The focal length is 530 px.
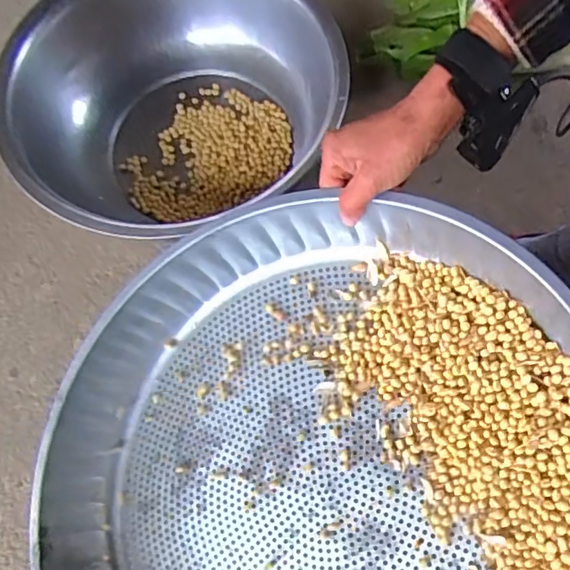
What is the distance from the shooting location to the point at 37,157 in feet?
2.022

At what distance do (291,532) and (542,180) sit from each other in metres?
0.494

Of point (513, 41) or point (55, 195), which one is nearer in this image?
point (513, 41)

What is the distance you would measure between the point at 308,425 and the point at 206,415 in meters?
0.106

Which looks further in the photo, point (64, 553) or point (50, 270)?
point (50, 270)

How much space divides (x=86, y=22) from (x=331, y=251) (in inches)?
16.03

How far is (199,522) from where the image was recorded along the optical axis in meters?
0.484

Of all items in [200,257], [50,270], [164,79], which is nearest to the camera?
[200,257]

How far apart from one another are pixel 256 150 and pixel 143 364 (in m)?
0.294

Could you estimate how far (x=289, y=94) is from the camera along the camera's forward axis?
69.0 centimetres

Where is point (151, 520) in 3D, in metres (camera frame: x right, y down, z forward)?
(-0.125, 0.225, 0.502)

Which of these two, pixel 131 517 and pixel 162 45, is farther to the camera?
pixel 162 45

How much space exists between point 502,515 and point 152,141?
0.597 metres

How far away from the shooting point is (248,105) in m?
0.723

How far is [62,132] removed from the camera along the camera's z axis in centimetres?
67.1

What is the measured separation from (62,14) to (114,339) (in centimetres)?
38.1

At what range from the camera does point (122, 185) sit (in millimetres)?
701

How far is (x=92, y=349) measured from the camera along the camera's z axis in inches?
20.38

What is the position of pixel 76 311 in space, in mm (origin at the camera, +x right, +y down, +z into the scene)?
(-226, 37, 648)

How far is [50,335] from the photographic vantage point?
25.09 inches

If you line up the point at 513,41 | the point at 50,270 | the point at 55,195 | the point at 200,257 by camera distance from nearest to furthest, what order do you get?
1. the point at 513,41
2. the point at 200,257
3. the point at 55,195
4. the point at 50,270

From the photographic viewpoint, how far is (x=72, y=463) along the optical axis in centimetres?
50.9

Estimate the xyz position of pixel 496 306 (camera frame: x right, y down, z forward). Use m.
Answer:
(0.173, 0.017, 0.418)
